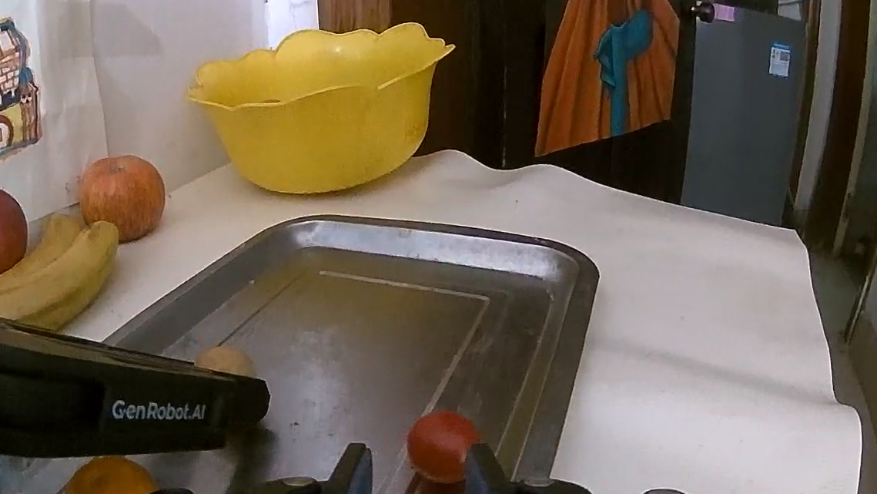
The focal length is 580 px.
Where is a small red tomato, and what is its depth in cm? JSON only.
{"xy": [442, 445], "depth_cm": 18.1}
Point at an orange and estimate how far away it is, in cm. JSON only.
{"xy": [105, 486], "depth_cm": 15.4}
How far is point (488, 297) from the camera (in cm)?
29.4
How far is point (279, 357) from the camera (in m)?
0.255
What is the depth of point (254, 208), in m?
0.421
